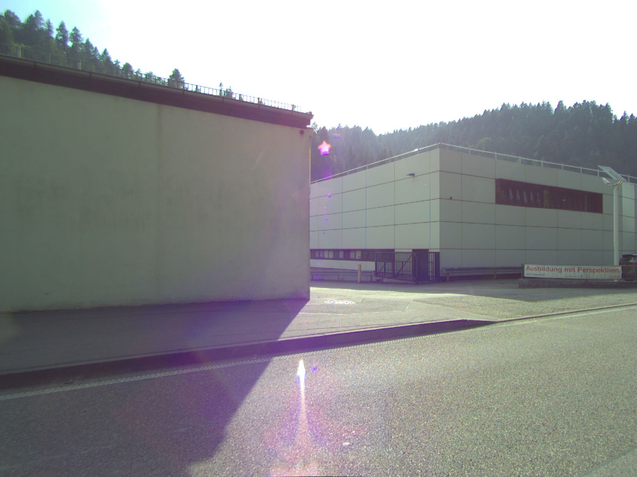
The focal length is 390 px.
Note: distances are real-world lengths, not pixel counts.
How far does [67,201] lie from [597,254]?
33.9 m

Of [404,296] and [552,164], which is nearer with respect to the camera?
[404,296]

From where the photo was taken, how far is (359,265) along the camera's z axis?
27.5m

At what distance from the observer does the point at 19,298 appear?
6714 mm

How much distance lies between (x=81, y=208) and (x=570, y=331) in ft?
29.2

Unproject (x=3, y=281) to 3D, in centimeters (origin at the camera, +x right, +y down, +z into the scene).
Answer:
(-526, 69, 661)

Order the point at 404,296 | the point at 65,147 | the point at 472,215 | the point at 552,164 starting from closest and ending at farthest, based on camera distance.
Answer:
1. the point at 65,147
2. the point at 404,296
3. the point at 472,215
4. the point at 552,164

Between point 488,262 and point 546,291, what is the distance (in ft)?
40.5

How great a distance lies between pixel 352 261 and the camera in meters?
28.2

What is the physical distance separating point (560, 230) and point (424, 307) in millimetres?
23614

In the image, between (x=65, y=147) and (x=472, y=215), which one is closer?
(x=65, y=147)

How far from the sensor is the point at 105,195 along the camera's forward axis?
24.2ft

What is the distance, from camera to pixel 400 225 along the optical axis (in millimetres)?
23774

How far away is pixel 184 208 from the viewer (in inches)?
317

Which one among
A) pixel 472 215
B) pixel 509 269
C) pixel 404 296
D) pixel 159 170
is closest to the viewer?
pixel 159 170

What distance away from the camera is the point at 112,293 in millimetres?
7396

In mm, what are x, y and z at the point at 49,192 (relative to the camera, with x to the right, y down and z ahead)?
(-4718, -769, 6920)

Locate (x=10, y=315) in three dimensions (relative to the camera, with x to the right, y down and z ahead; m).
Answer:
(-5.00, 1.21, 6.40)

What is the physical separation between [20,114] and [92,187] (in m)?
1.55

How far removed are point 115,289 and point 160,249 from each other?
108cm

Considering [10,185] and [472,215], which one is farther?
[472,215]

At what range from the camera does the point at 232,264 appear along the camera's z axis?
337 inches

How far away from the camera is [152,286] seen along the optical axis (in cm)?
777
